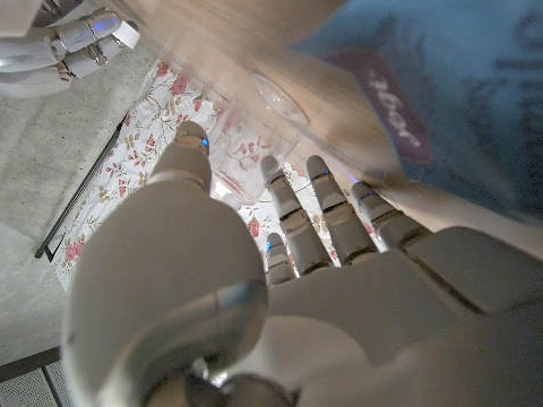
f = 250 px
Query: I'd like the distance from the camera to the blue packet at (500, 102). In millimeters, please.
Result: 39 mm.
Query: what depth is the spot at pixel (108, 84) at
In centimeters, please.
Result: 84.4 cm.
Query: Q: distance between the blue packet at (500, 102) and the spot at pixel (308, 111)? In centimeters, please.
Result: 10.0 cm.
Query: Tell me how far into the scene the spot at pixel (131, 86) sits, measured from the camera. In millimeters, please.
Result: 900 mm.
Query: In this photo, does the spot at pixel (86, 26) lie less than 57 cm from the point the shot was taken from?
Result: Yes.
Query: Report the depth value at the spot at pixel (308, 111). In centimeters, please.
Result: 13.2 cm.
